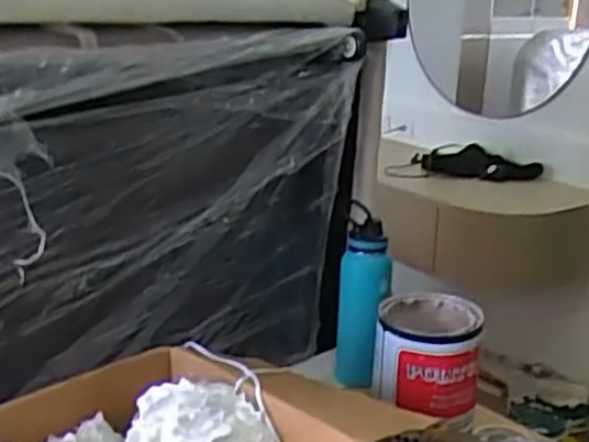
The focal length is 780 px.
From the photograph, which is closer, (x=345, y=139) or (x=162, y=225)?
(x=162, y=225)

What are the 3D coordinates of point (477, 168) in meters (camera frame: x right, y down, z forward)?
(0.681, -0.194, 2.879)

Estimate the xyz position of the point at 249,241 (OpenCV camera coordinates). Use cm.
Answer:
(-7.2, 3.3, 127.0)

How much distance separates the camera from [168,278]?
118.6cm

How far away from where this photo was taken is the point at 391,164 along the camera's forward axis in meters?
2.838

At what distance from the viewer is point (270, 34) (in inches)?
47.37

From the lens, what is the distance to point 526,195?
263.7 centimetres

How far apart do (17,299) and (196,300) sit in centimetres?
28.6

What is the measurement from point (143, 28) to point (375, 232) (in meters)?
0.526

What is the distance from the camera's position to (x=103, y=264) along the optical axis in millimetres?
1101

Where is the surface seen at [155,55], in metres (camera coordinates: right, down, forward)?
(-0.188, -0.224, 1.059)

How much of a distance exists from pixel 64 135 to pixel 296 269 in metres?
0.515

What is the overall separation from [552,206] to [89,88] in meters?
1.939

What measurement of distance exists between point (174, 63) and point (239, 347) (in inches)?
20.64

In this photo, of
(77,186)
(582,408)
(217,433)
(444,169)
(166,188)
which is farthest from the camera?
(444,169)

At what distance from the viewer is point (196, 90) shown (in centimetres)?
110.9

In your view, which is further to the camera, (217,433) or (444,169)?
(444,169)

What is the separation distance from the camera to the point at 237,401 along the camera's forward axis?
92.2cm

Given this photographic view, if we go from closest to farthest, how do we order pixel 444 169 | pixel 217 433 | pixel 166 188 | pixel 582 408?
1. pixel 217 433
2. pixel 166 188
3. pixel 582 408
4. pixel 444 169

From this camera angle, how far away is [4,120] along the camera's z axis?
93.7 centimetres

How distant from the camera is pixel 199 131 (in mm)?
1133

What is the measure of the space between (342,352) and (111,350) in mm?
416

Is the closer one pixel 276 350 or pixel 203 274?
pixel 203 274
